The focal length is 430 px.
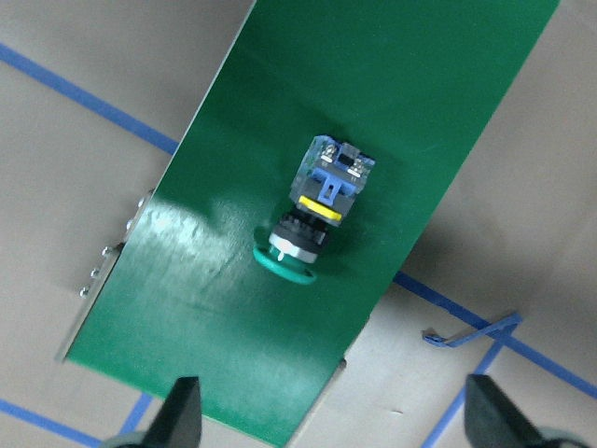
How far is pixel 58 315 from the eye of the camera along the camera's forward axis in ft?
1.05

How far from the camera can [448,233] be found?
344mm

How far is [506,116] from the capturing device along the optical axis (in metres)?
0.33

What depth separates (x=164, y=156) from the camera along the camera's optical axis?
1.002ft

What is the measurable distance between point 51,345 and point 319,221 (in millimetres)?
235

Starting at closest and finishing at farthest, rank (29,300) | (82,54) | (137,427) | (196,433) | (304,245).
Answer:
(196,433) < (304,245) < (82,54) < (29,300) < (137,427)

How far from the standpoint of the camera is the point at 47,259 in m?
0.31

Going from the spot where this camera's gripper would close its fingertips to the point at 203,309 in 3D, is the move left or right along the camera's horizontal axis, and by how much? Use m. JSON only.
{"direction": "left", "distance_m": 0.071}

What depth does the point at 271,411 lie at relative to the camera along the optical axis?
277 millimetres

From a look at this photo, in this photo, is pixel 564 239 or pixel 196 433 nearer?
pixel 196 433

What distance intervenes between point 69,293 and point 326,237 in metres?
0.20

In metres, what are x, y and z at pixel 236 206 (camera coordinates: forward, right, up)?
(0.247, -0.038, 0.010)

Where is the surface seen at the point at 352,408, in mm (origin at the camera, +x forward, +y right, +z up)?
(367, 42, -157)

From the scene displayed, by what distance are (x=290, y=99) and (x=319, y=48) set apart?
0.03 metres

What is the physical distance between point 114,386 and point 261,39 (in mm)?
279

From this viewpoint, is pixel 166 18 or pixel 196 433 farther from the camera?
pixel 166 18

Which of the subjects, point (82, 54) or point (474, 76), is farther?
point (82, 54)

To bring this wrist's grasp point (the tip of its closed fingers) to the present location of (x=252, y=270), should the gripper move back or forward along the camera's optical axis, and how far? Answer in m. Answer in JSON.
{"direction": "forward", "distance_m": 0.095}

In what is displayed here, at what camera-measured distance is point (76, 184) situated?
30.2 cm

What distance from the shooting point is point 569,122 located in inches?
13.30

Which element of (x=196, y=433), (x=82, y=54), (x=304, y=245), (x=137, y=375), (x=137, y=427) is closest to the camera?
(x=196, y=433)

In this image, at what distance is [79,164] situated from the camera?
0.30 metres

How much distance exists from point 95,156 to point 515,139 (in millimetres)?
312

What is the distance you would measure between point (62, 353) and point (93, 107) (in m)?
0.16

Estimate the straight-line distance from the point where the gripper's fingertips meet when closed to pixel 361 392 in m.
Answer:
0.23

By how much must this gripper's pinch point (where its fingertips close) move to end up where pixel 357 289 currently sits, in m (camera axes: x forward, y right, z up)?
(0.105, 0.022, 0.018)

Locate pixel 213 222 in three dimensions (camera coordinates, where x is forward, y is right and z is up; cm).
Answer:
(24.7, -5.1, 0.1)
